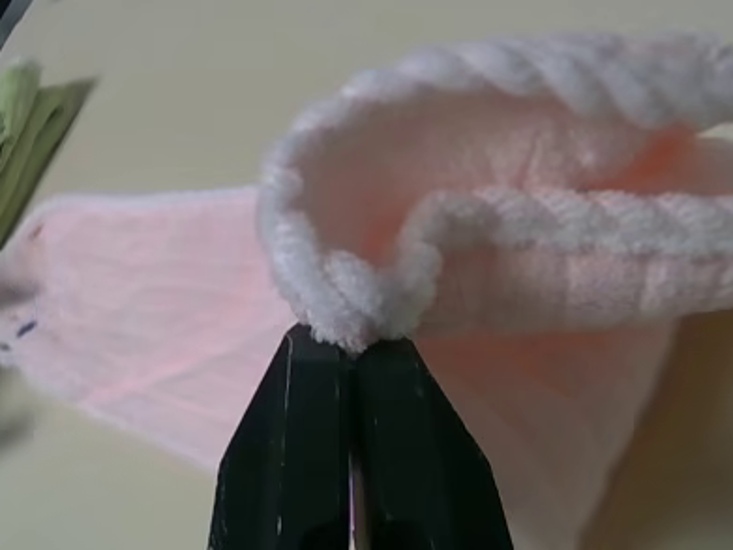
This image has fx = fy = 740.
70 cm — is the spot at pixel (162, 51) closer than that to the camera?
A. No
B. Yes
B

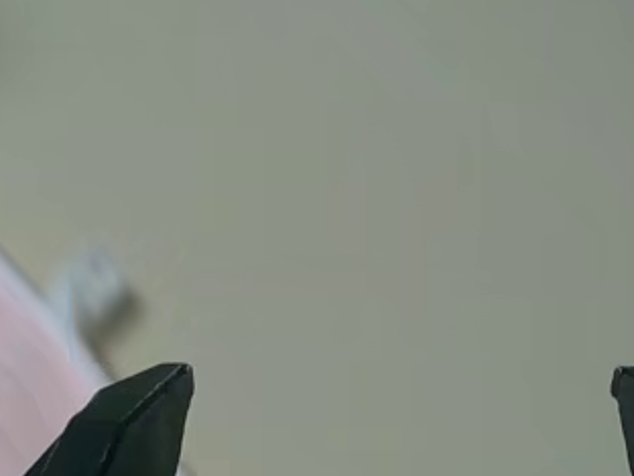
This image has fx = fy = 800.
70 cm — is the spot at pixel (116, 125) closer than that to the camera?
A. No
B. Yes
B

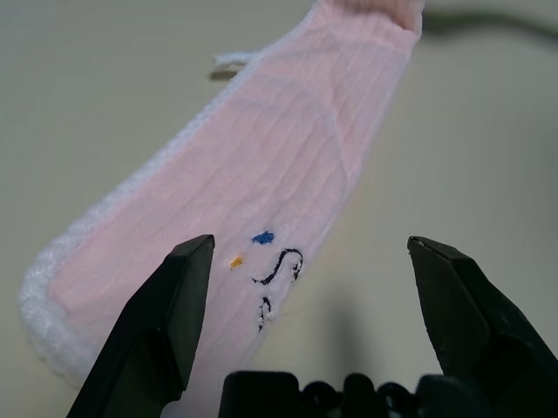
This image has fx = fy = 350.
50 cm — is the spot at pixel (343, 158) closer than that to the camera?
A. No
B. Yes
B

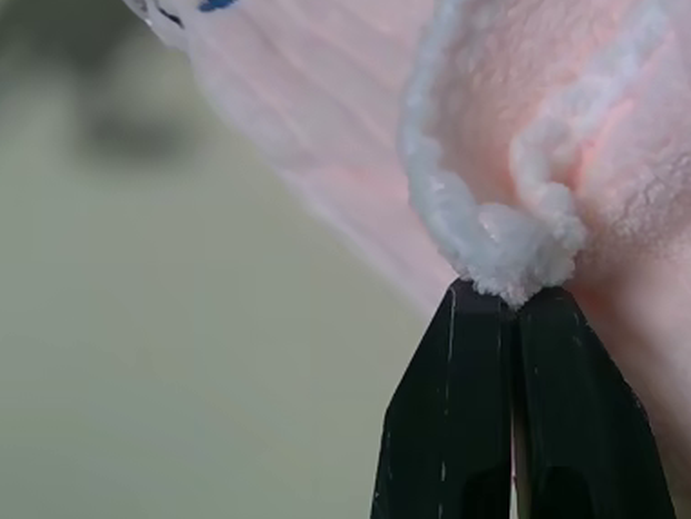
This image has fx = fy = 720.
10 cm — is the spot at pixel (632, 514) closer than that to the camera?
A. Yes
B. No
A

